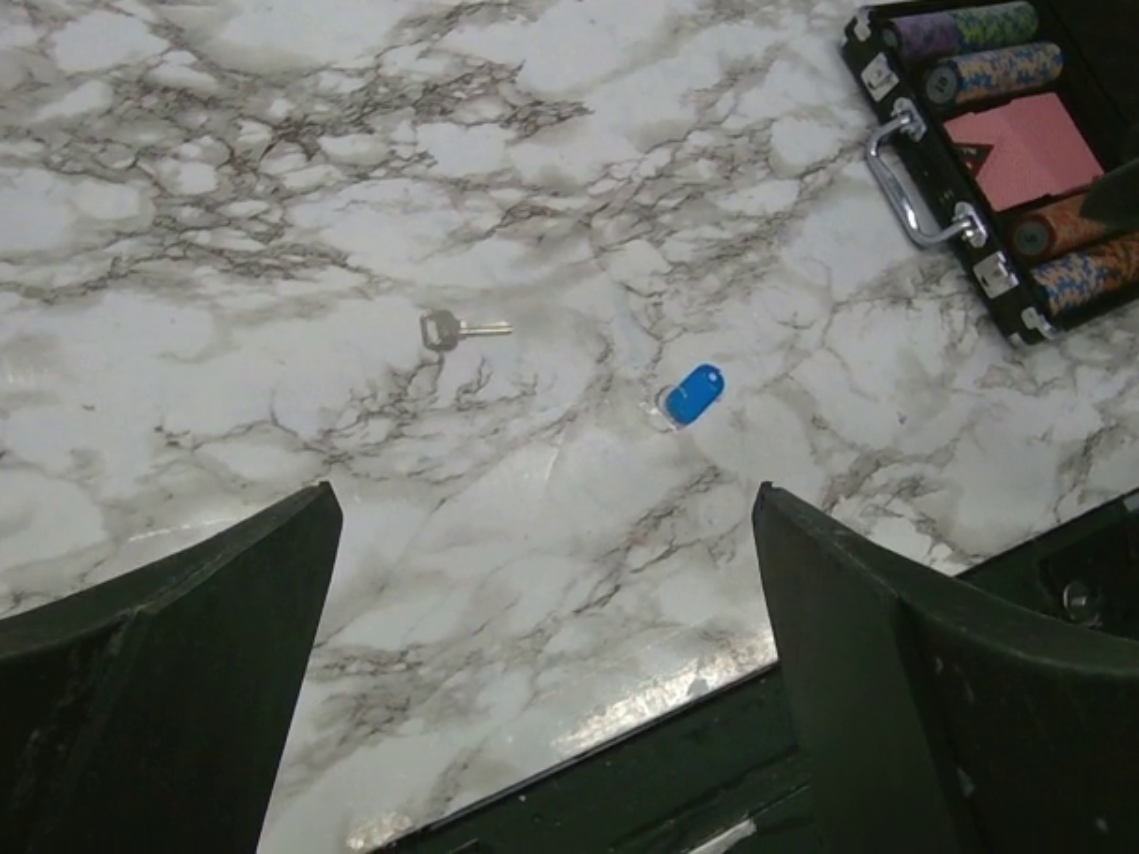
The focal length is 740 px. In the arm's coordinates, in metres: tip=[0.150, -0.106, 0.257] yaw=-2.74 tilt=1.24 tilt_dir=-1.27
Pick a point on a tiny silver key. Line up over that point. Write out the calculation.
Tiny silver key: pixel (444, 328)
Where the gripper would land: (418, 611)
Gap right in the image ≈ 0.003 m
Gap up in the image ≈ 0.157 m
Image right, in the arm's axes = (cos(yaw), sin(yaw)) = (cos(-2.74), sin(-2.74)) = (-0.920, -0.391)
Image up, in the arm's axes = (-sin(yaw), cos(yaw)) = (0.391, -0.920)
Move = gap right * image right + gap up * image up = 0.003 * (-0.920, -0.391) + 0.157 * (0.391, -0.920) = (0.059, -0.146) m
Goal = tip + move = (0.150, -0.106) + (0.059, -0.146) = (0.209, -0.252) m
Distance to move = sqrt(0.059^2 + (-0.146)^2) = 0.157 m
Lined up before the move (within 0.02 m)? 0.157 >= 0.02, so no
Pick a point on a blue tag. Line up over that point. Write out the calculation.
Blue tag: pixel (703, 386)
Where the gripper would land: (418, 611)
Gap right in the image ≈ 0.163 m
Gap up in the image ≈ 0.138 m
Image right, in the arm's axes = (cos(yaw), sin(yaw)) = (cos(-2.74), sin(-2.74)) = (-0.920, -0.391)
Image up, in the arm's axes = (-sin(yaw), cos(yaw)) = (0.391, -0.920)
Move = gap right * image right + gap up * image up = 0.163 * (-0.920, -0.391) + 0.138 * (0.391, -0.920) = (-0.096, -0.191) m
Goal = tip + move = (0.150, -0.106) + (-0.096, -0.191) = (0.054, -0.297) m
Distance to move = sqrt((-0.096)^2 + (-0.191)^2) = 0.214 m
Lined up before the move (within 0.02 m)? 0.214 >= 0.02, so no
